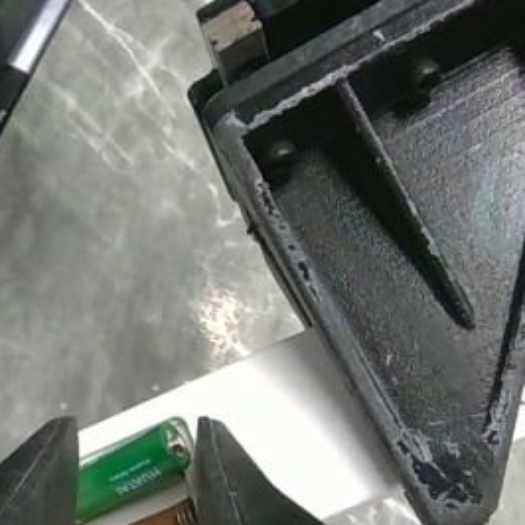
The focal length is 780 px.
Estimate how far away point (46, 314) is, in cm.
36.5
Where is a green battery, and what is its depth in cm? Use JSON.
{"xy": [149, 462], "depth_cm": 15.7}
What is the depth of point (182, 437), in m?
0.158
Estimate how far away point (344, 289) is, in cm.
13.7
